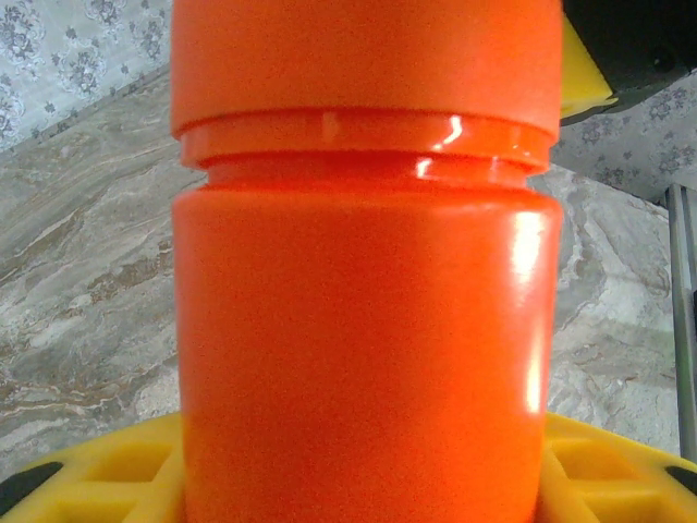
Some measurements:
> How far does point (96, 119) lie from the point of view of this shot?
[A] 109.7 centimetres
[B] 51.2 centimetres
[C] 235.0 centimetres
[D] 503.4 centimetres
[B]
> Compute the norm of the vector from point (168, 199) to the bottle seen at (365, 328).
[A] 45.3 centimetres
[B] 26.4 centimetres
[A]
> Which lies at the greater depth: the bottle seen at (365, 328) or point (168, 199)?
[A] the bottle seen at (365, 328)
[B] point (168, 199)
[B]
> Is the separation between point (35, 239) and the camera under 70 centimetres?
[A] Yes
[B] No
[A]
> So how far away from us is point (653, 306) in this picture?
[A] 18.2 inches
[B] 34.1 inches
[A]
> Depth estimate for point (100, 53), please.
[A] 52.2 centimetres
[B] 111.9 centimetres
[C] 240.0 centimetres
[A]
